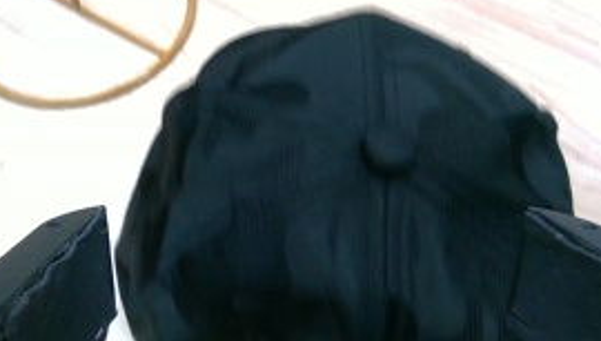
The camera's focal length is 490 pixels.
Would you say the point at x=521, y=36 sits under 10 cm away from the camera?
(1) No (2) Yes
1
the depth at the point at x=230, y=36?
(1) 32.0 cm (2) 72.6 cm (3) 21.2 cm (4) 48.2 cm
1
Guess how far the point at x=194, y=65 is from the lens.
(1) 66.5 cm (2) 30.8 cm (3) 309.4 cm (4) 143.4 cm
2
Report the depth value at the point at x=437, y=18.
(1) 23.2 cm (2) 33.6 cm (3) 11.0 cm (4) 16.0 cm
2
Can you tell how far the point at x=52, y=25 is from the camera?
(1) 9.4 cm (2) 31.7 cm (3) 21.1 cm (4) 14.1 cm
2
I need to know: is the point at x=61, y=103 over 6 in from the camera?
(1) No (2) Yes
2
